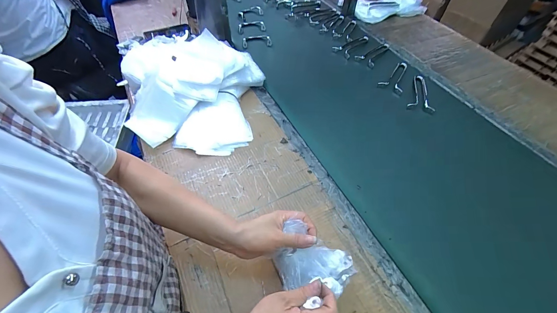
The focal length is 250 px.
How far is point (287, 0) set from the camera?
1134 mm

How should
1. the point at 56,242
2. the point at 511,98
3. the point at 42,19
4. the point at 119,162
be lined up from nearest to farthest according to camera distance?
the point at 56,242, the point at 119,162, the point at 511,98, the point at 42,19

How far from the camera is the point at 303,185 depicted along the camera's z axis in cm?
54.8

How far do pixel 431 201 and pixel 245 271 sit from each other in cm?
48.4

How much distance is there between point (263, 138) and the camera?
624mm

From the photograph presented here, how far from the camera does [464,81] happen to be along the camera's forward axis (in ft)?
2.573

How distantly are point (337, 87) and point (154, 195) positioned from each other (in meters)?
0.725

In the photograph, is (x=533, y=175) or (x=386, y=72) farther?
(x=386, y=72)

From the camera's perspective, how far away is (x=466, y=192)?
0.618 metres

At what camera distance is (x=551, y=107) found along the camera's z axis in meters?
0.716

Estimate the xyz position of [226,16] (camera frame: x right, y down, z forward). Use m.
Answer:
(-0.169, -0.458, 0.825)

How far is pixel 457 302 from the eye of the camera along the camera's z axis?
554 mm

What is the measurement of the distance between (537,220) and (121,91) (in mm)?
1501

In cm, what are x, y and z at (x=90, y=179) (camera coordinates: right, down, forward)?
(-18.4, 2.2, 24.7)

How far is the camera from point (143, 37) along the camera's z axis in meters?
0.918

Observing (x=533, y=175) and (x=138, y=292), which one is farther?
(x=533, y=175)

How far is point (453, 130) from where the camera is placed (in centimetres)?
66.8

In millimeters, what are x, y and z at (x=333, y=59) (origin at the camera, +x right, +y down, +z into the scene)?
(195, -345, 894)

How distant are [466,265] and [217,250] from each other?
1.821 feet

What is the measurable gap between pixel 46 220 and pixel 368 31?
1095mm

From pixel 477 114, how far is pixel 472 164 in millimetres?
162

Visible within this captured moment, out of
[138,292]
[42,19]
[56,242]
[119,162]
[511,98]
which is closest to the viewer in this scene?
[56,242]

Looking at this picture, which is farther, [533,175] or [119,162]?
[533,175]
